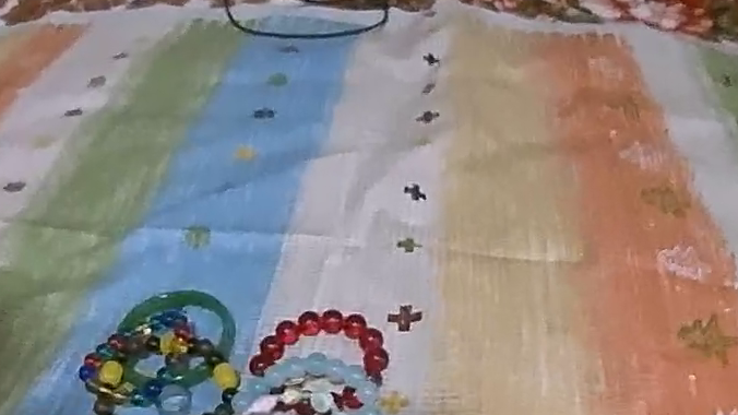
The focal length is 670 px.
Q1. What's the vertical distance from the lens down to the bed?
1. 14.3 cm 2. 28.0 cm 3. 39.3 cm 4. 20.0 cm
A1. 2

